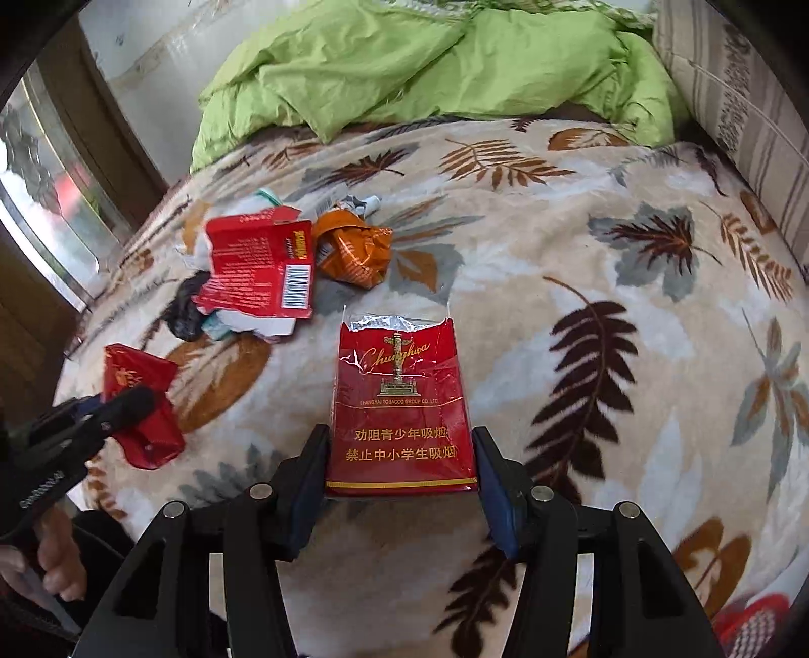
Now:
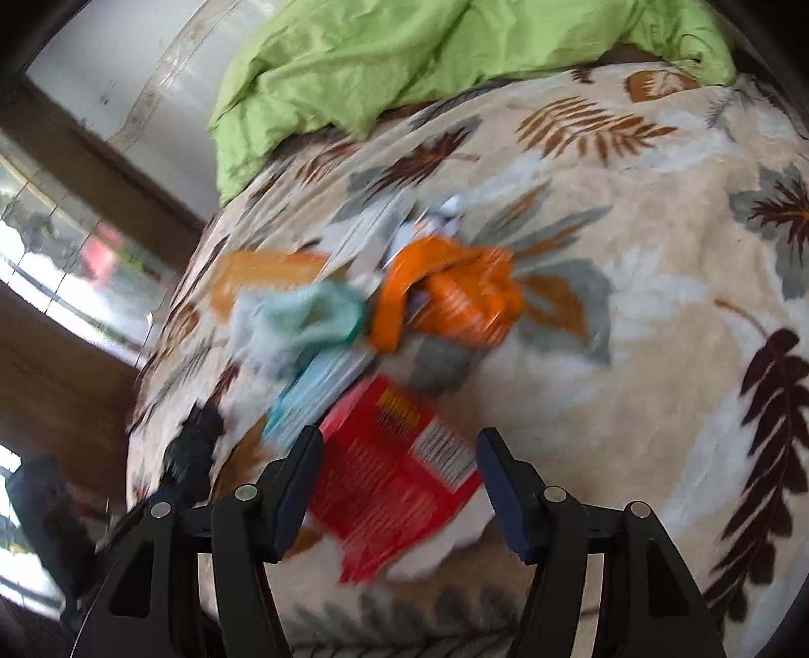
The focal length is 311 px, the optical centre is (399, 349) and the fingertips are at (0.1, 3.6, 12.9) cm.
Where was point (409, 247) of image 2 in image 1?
[329, 213]
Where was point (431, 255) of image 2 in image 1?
[338, 219]
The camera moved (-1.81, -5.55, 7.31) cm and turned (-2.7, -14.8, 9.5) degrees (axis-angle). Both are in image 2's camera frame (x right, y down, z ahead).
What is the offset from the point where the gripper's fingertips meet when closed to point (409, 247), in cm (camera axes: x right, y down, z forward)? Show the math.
Match in image 1: (329, 213)
Lens distortion: too large to triangulate
Depth by eye ≈ 12.9 cm
Right of the camera ≈ 0.5 cm
Down from the camera ≈ -4.4 cm
Offset = (right, down, depth) - fingertips = (0.5, -4.4, 12.9) - (0.1, 3.6, 12.9) = (0.4, -8.0, 0.0) cm
Between the fingers? no
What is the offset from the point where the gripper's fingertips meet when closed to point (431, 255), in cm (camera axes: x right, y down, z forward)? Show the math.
Match in image 1: (338, 219)
Lens distortion: too large to triangulate
Depth by eye ≈ 12.5 cm
Right of the camera = (x - centre x) × depth / focal length = (431 - 399) × 12.5 / 311 = 1.3 cm
Down from the camera = (y - centre y) × depth / focal length = (255 - 349) × 12.5 / 311 = -3.8 cm
Offset = (right, down, depth) - fingertips = (1.3, -3.8, 12.5) - (0.1, 3.6, 12.9) = (1.2, -7.4, -0.4) cm
Between the fingers? no
